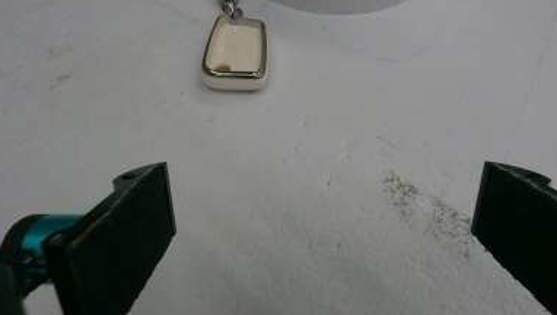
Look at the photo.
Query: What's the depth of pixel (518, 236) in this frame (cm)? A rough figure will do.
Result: 8
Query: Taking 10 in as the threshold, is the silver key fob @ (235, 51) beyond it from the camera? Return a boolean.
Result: False
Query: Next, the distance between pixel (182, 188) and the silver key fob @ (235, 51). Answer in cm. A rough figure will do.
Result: 10
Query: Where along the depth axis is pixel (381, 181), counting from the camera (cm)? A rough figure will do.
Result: 16
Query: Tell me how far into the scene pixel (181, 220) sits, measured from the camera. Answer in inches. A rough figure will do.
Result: 6
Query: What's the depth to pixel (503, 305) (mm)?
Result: 127
